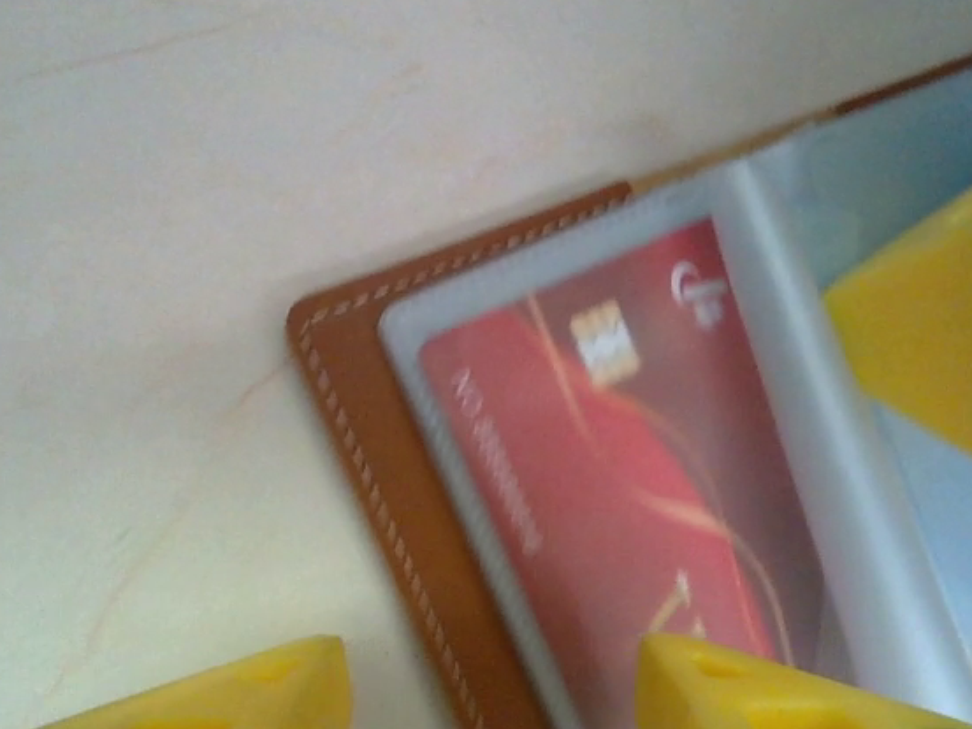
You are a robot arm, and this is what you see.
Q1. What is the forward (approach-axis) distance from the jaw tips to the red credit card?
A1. The red credit card is 23 millimetres ahead.

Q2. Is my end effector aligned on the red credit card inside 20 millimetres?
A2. No

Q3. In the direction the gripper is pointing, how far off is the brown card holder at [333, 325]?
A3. Still 24 millimetres.

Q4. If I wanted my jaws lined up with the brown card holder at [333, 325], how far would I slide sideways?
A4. Looks like 23 millimetres to the left.

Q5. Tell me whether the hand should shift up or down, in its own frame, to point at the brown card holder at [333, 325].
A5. The gripper should go up.

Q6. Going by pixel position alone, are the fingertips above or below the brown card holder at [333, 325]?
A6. The fingertips appear below the brown card holder at [333, 325] in the photo.

